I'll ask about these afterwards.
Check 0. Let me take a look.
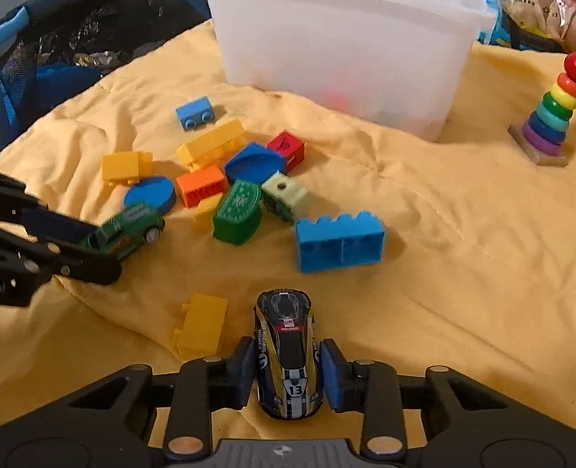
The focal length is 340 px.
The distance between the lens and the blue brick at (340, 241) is 7 inches.
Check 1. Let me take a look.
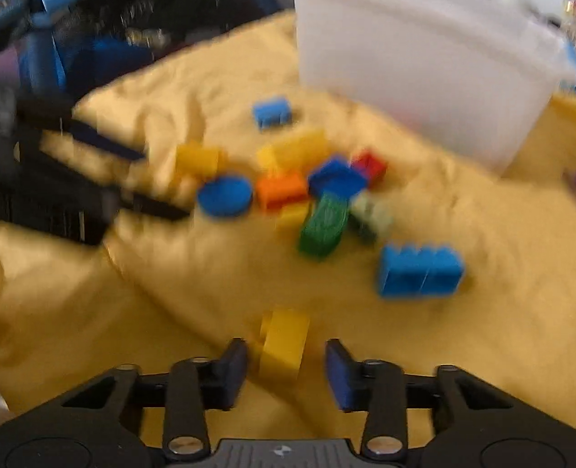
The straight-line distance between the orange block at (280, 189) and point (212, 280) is 3 inches.
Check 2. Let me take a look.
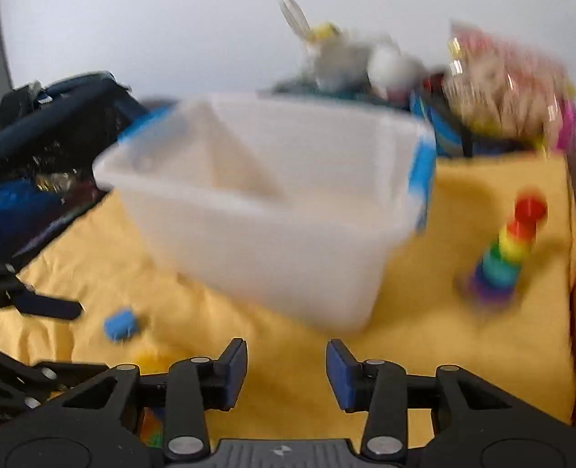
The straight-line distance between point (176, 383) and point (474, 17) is 23 inches.
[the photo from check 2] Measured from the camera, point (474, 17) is 16 inches away.
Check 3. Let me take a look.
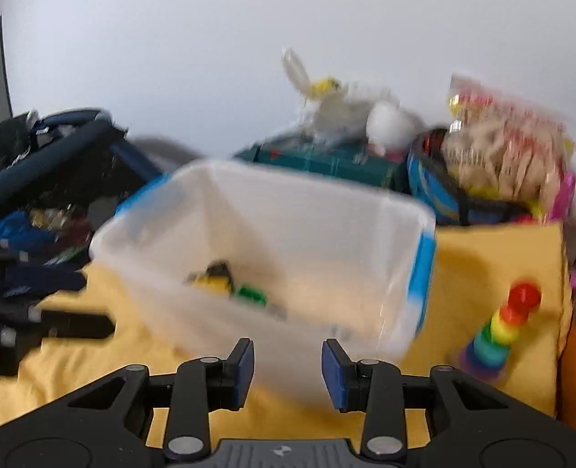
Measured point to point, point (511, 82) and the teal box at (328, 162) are 13 inches apart.
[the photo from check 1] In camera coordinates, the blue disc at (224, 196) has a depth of 8 inches.
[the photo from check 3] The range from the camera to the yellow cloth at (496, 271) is 13 inches.
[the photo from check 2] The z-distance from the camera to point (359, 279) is 8 inches.
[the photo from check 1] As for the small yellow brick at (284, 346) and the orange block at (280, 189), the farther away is the orange block.
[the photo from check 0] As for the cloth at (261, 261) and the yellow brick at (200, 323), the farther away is the cloth.
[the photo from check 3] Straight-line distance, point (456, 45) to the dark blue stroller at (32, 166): 27 inches.
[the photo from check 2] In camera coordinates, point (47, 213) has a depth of 26 inches.
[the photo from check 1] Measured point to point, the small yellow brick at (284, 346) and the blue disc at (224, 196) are 4 inches apart.
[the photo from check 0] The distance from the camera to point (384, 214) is 8 inches.
